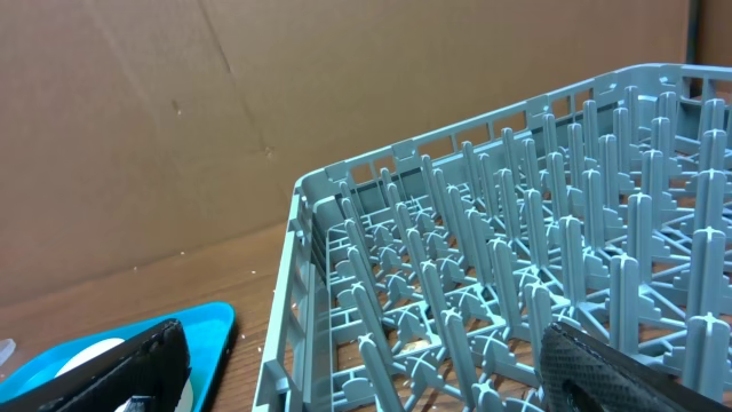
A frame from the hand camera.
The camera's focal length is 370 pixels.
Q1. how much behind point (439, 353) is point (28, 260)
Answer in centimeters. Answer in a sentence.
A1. Relative to point (439, 353), point (28, 260) is further back by 38.2 centimetres.

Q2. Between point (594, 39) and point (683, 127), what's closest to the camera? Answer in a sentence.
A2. Depth-wise, of point (594, 39) and point (683, 127), the nearer is point (683, 127).

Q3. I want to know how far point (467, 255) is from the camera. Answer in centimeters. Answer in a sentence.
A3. Point (467, 255) has a depth from the camera of 38.3 centimetres.

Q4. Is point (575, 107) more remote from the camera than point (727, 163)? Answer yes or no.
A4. yes

